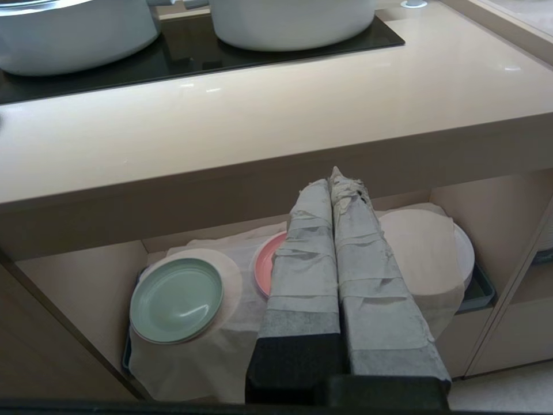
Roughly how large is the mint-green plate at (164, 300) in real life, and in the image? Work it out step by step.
Physical size ≈ 18.5 cm
Opposite edges: (131, 300), (221, 300)
Size in pixels = 221 - 131 = 90 px
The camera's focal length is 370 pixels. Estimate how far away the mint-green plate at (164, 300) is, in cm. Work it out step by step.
Depth = focal length · physical size / size in pixels = 370 · 18.5 / 90 = 76.1 cm
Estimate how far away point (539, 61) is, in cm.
53.6
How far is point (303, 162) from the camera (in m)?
0.422
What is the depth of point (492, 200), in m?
0.730
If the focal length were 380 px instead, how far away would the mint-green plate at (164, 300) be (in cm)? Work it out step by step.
Depth = focal length · physical size / size in pixels = 380 · 18.5 / 90 = 78.1 cm
